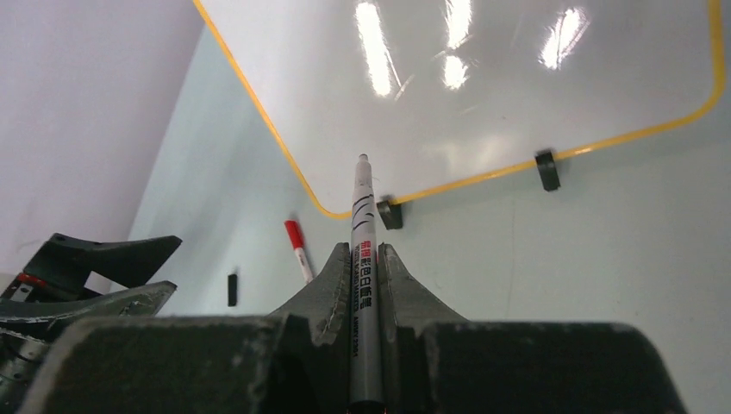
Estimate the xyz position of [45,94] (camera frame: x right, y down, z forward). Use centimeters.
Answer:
(-53.1, -18.7, 60.2)

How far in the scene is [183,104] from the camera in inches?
27.55

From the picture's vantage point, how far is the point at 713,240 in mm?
256

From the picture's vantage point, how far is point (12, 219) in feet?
1.957

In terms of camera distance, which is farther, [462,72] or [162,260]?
[162,260]

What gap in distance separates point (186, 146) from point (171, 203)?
10.6cm

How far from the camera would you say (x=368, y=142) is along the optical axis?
349 millimetres

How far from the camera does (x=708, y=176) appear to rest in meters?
0.267

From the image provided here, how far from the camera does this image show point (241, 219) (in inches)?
20.70

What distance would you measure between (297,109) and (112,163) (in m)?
0.539

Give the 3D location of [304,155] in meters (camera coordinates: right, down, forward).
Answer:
(-0.065, -0.054, 0.380)

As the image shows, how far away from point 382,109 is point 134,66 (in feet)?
2.018

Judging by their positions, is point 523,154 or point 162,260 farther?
point 162,260

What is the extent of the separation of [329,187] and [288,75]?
0.385 feet

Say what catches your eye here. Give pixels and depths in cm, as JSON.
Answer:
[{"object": "held marker", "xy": [363, 216], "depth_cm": 14.3}, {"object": "whiteboard", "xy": [483, 95], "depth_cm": 29.5}]

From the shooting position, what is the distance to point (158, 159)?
69.8cm

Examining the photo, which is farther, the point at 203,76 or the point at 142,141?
the point at 142,141

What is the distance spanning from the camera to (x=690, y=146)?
0.276 m
